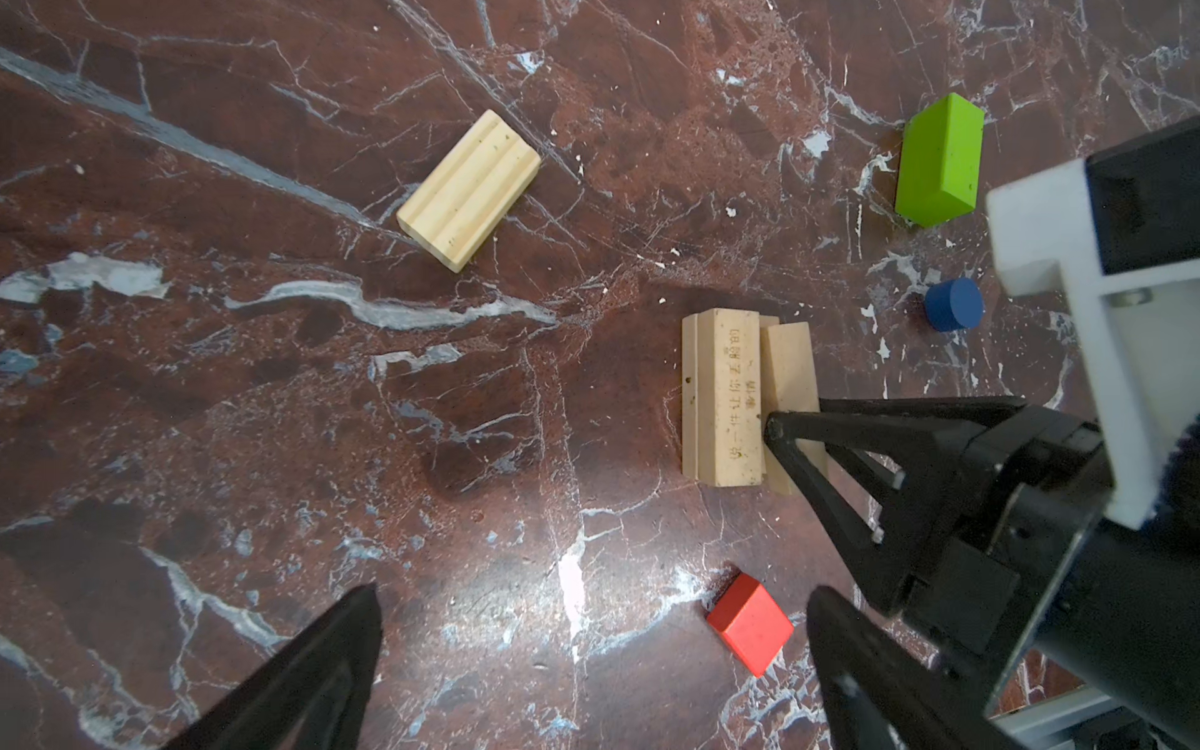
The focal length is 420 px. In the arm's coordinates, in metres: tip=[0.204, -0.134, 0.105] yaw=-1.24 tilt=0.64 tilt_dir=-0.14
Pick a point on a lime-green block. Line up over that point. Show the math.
Lime-green block: pixel (944, 134)
Going straight down, the gripper lands at: (523, 516)
Offset right in the picture ≈ 0.243 m
Offset up in the picture ≈ 0.196 m
Picture right, in the arm's axes = (cos(yaw), sin(yaw)) = (cos(-1.24), sin(-1.24)) = (0.325, -0.946)
Picture up, in the arm's axes = (-sin(yaw), cos(yaw)) = (0.946, 0.325)
Move = offset right × picture right + offset up × picture up = 0.243 × (0.325, -0.946) + 0.196 × (0.946, 0.325) = (0.264, -0.166) m
New position = tip + move = (0.204, -0.134) + (0.264, -0.166) = (0.468, -0.300) m
Length of the move = √(0.264² + (-0.166)²) = 0.312 m
Lined up already (within 0.02 m)? 0.312 ≥ 0.02, so no
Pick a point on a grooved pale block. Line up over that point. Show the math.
Grooved pale block: pixel (481, 178)
Going straight down, the gripper lands at: (523, 516)
Offset right in the picture ≈ -0.021 m
Offset up in the picture ≈ 0.135 m
Picture right, in the arm's axes = (cos(yaw), sin(yaw)) = (cos(-1.24), sin(-1.24)) = (0.325, -0.946)
Picture up, in the arm's axes = (-sin(yaw), cos(yaw)) = (0.946, 0.325)
Move = offset right × picture right + offset up × picture up = -0.021 × (0.325, -0.946) + 0.135 × (0.946, 0.325) = (0.121, 0.064) m
New position = tip + move = (0.204, -0.134) + (0.121, 0.064) = (0.325, -0.070) m
Length of the move = √(0.121² + 0.064²) = 0.137 m
Lined up already (within 0.02 m)? 0.137 ≥ 0.02, so no
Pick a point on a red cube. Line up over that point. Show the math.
Red cube: pixel (747, 618)
Going straight down, the gripper lands at: (523, 516)
Offset right in the picture ≈ 0.106 m
Offset up in the picture ≈ -0.050 m
Picture right, in the arm's axes = (cos(yaw), sin(yaw)) = (cos(-1.24), sin(-1.24)) = (0.325, -0.946)
Picture up, in the arm's axes = (-sin(yaw), cos(yaw)) = (0.946, 0.325)
Move = offset right × picture right + offset up × picture up = 0.106 × (0.325, -0.946) + (-0.050) × (0.946, 0.325) = (-0.013, -0.117) m
New position = tip + move = (0.204, -0.134) + (-0.013, -0.117) = (0.191, -0.251) m
Length of the move = √((-0.013)² + (-0.117)²) = 0.118 m
Lined up already (within 0.02 m)? 0.118 ≥ 0.02, so no
